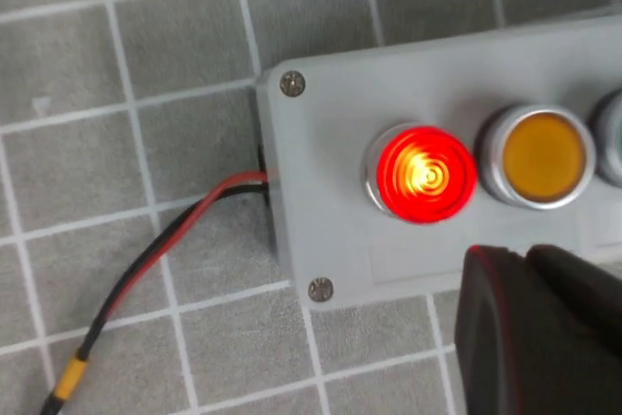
(1) Ignore everything else; how wide is the glowing round red button @ (424, 173)? Answer in centimetres.
Solution: That'd be about 2.4cm.
(2) Distance from the amber button @ (544, 156) to the glowing round red button @ (424, 173)? Answer in centimetres.
Solution: Around 3.5cm.
(3) Say the depth of the amber button @ (544, 156). Answer in centimetres.
Solution: The depth is 17.8cm.
(4) How far does the glowing round red button @ (424, 173) lie from the point of view of this shot? Answer in centimetres.
Solution: Roughly 16.9cm.
